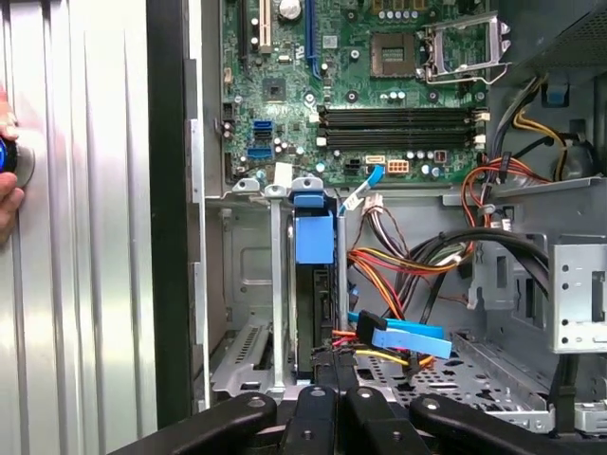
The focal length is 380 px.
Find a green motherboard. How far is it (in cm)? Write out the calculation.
Position in the image: (327, 95)
Endpoints: (223, 93), (485, 93)
Span in pixels = 485 − 223 = 262 px
True span ≈ 24.7 cm
Distance = focal length × true span / span in pixels = 380 × 24.7 / 262 = 35.8 cm
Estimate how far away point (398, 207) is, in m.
0.36
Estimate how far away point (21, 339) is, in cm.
38.0
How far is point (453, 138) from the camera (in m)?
0.35
